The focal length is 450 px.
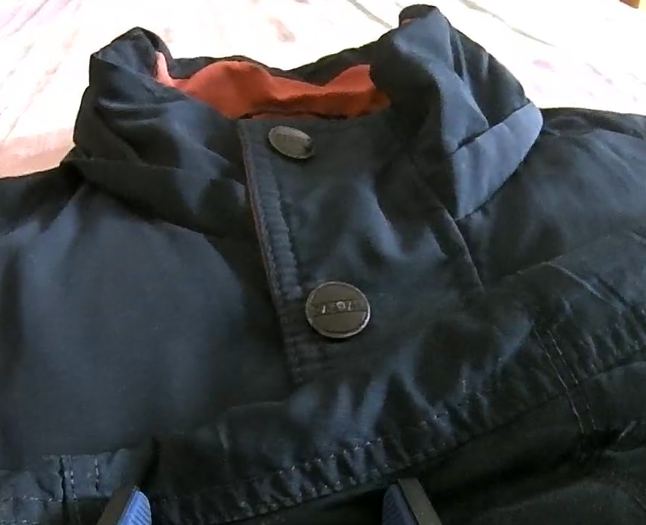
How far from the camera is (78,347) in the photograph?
0.387 ft

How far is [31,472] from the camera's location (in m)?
0.09

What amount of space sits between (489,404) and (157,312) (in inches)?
3.64

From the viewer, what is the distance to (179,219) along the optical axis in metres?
0.15

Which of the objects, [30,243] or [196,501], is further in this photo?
[30,243]

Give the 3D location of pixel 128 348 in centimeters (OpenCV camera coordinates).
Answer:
(-5.3, 2.3, 12.0)

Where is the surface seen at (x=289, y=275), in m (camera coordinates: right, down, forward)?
(-0.010, 0.004, 0.134)

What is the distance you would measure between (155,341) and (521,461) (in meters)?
0.10

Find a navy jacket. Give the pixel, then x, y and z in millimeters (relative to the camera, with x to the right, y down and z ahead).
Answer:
(136, 311), at (-54, 13, 127)

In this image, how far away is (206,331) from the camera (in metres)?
0.13

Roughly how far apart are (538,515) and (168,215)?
0.14 m

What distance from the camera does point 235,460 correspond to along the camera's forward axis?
0.319 feet

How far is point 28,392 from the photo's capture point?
108 millimetres

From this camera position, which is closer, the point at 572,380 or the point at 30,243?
the point at 572,380

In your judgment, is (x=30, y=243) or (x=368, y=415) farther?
(x=30, y=243)

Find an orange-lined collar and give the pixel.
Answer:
(287, 87)

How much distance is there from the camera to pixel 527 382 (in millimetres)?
101

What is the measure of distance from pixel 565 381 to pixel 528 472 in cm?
2.3

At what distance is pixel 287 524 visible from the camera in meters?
0.09
